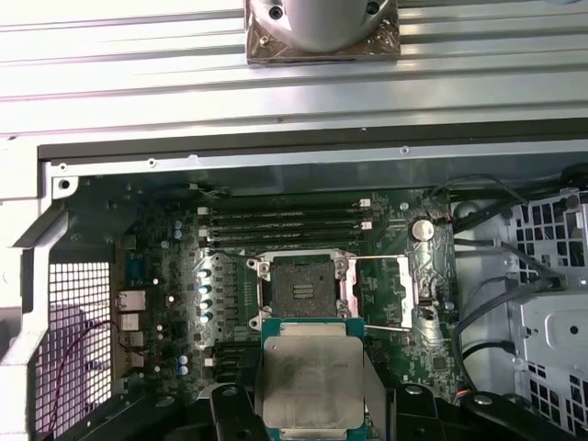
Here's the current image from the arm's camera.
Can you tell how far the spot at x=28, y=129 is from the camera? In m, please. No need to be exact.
0.36m
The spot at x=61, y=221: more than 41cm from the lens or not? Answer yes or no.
no
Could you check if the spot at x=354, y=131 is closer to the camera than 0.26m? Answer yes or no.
yes
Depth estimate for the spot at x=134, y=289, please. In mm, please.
317mm
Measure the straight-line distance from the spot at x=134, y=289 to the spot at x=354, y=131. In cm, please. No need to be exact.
23cm
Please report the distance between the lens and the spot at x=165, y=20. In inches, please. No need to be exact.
15in
